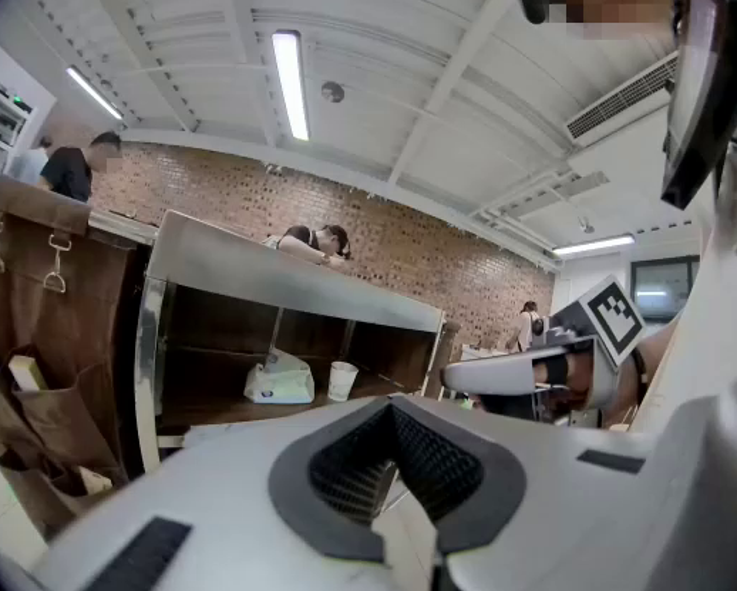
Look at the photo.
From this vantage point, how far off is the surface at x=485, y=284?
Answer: 9.2 feet
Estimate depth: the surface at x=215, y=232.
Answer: 0.7 feet
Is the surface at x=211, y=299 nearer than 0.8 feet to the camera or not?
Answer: No
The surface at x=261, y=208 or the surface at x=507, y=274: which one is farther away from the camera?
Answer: The surface at x=507, y=274
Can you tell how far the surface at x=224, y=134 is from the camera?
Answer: 6.5 feet
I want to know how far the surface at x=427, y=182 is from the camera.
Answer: 8.0 feet
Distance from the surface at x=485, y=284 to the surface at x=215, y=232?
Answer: 10.4 feet
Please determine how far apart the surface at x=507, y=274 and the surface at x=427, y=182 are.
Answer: 6.0 feet
